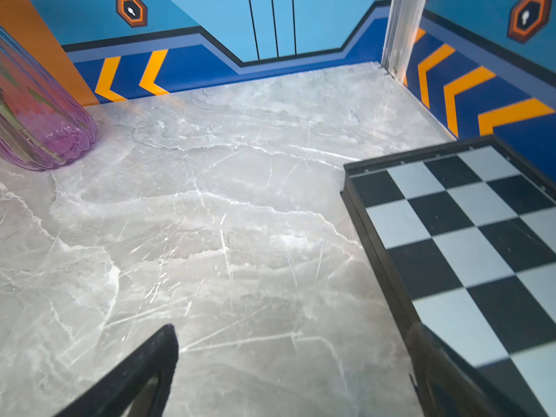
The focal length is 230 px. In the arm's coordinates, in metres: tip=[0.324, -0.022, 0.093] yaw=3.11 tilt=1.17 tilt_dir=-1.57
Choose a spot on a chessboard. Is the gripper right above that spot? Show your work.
Chessboard: at (490, 253)
Where the gripper would land: (300, 367)
Gap right in the picture ≈ 0.134 m
Gap up in the picture ≈ 0.054 m
Picture right, in the arm's axes = (cos(yaw), sin(yaw)) = (cos(3.11), sin(3.11)) = (-1.000, 0.032)
Picture up, in the arm's axes = (-sin(yaw), cos(yaw)) = (-0.032, -1.000)
Move = gap right * picture right + gap up * picture up = 0.134 * (-1.000, 0.032) + 0.054 * (-0.032, -1.000) = (-0.136, -0.050) m
Target = tip + move = (0.324, -0.022) + (-0.136, -0.050) = (0.188, -0.072) m
Distance to move = sqrt((-0.136)^2 + (-0.050)^2) = 0.145 m
Lined up (within 0.02 m)? 0.145 >= 0.02, so no
